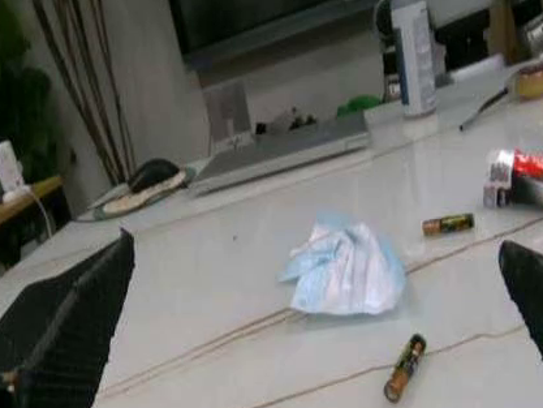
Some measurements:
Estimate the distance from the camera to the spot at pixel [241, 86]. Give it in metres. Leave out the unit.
2.054
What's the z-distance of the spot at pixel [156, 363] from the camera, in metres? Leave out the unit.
0.343
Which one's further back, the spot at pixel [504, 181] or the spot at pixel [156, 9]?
spot at pixel [156, 9]
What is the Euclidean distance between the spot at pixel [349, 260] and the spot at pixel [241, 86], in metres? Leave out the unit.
1.762
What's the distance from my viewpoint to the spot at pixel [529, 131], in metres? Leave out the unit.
0.516
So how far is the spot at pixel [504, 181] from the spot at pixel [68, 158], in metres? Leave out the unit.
2.926
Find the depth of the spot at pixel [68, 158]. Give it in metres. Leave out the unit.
2.832
